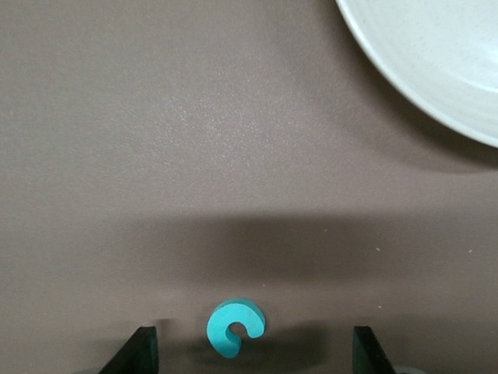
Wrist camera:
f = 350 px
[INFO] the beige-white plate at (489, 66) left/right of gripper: right
